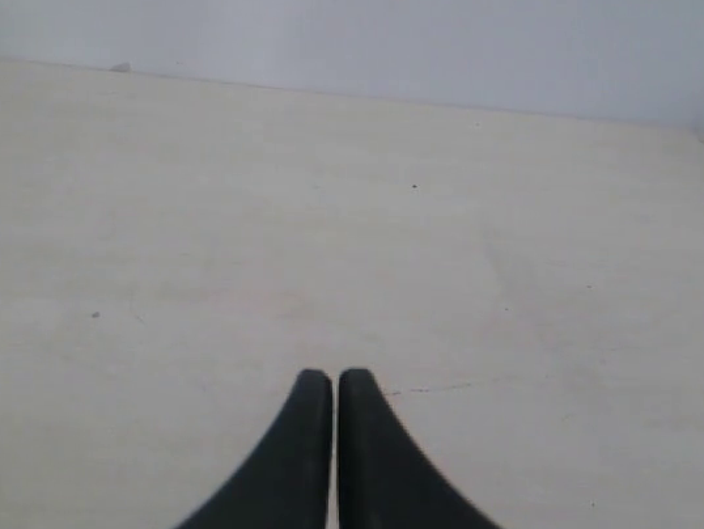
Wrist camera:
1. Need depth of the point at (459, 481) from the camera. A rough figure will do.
316 mm
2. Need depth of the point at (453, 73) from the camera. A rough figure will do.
657 mm
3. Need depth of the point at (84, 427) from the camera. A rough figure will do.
318 mm
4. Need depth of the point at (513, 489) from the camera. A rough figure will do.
316 mm
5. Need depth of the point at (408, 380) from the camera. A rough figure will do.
365 mm
